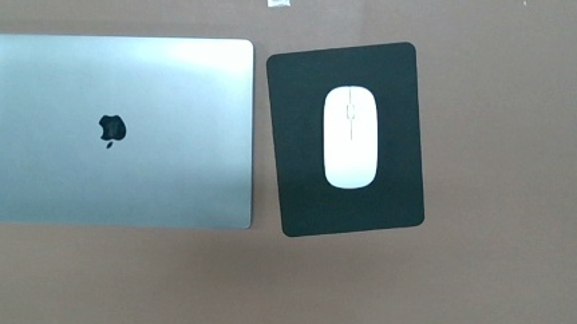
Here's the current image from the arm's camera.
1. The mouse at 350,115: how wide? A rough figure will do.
My estimate is 2 inches.
